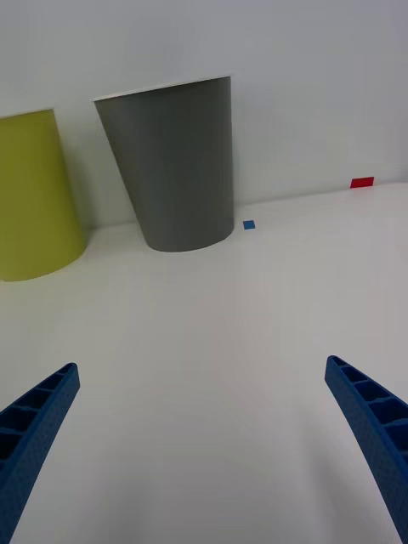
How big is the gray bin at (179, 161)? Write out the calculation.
Real size ≈ 23.0 cm
Edge pixels: (161, 86), (189, 251)
Size in the image = √((189 − 161)² + (251 − 86)²) = 167 px
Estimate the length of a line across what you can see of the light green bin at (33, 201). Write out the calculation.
Real size ≈ 24.2 cm
Edge pixels: (43, 110), (43, 275)
Size in the image = 275 − 110 = 165 px
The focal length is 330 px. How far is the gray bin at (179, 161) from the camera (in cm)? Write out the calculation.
Depth = focal length × real size ÷ size in the image = 330 × 23.0 ÷ 167 = 45.4 cm
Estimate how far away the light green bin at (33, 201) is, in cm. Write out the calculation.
Depth = focal length × real size ÷ size in the image = 330 × 24.2 ÷ 165 = 48.4 cm
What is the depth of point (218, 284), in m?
0.43
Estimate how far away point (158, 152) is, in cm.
44.3
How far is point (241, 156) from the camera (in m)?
0.62
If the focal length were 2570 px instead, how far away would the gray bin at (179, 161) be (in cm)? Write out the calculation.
Depth = focal length × real size ÷ size in the image = 2570 × 23.0 ÷ 167 = 354.0 cm
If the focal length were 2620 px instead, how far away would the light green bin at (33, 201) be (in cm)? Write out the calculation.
Depth = focal length × real size ÷ size in the image = 2620 × 24.2 ÷ 165 = 384.3 cm
